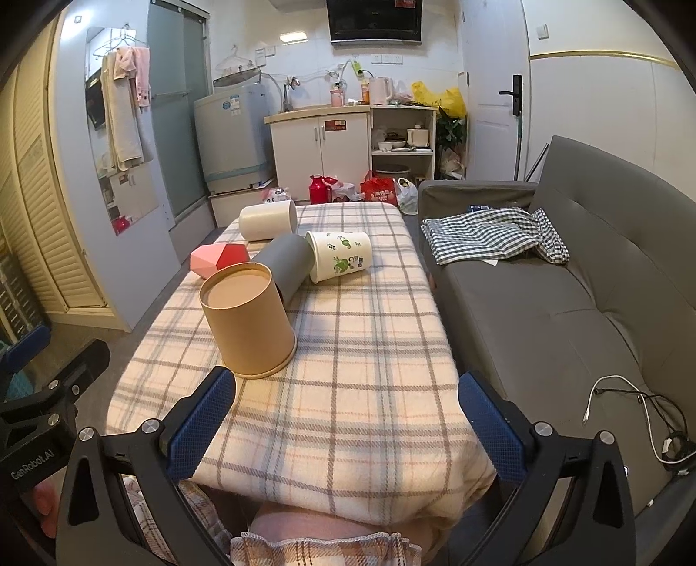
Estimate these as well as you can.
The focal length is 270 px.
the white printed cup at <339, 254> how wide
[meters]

0.056 meters

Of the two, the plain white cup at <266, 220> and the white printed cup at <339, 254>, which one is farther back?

The plain white cup

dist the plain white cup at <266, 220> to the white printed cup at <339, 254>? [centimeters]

19.4 centimeters

